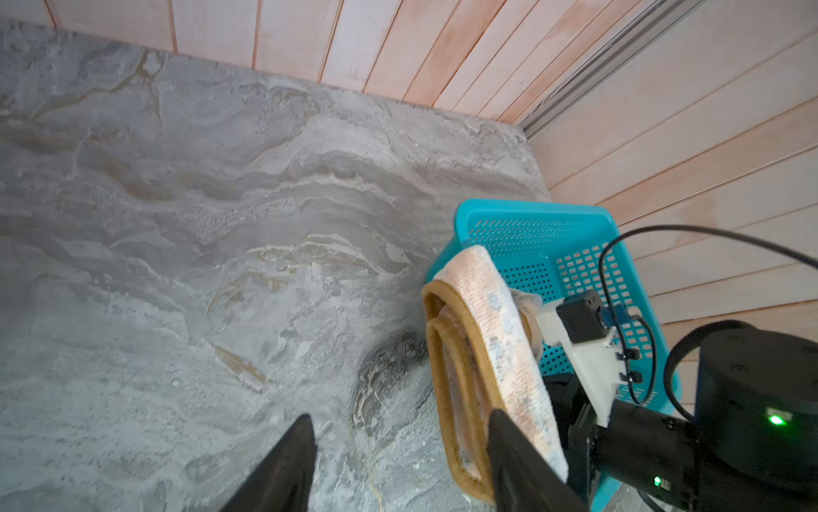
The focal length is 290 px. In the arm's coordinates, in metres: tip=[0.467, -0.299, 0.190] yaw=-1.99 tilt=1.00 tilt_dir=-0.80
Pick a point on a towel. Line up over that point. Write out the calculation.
Towel: at (492, 345)
Spot straight below the gripper: (288, 415)
Gap right in the picture ~ 0.089 m
Gap up in the picture ~ 0.036 m
Picture right, in the arm's axes = (cos(yaw), sin(yaw)) = (cos(-1.99), sin(-1.99)) = (-0.407, -0.913)
Picture up, in the arm's axes = (-sin(yaw), cos(yaw)) = (0.913, -0.407)
Move = gap right * picture right + gap up * picture up = 0.089 * (-0.407, -0.913) + 0.036 * (0.913, -0.407) = (-0.003, -0.096) m
Goal = tip + move = (0.467, -0.299) + (-0.003, -0.096) = (0.464, -0.395) m
Distance to move = sqrt((-0.003)**2 + (-0.096)**2) = 0.096 m
Lined up already (within 0.02 m)? 0.096 >= 0.02, so no
